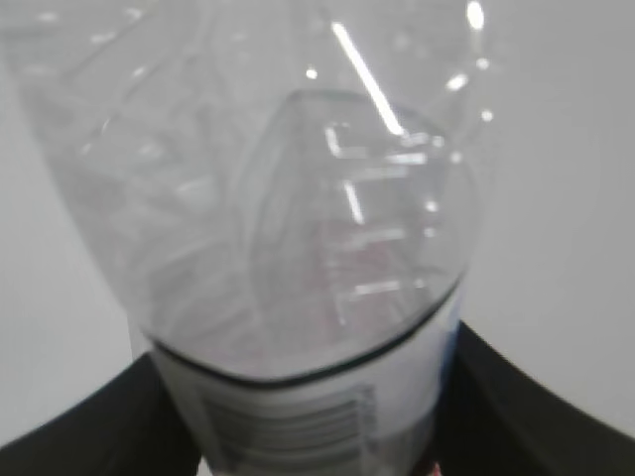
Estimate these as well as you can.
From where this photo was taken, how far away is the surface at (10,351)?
30.6cm
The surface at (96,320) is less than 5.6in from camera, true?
nope
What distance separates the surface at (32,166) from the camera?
34.4cm
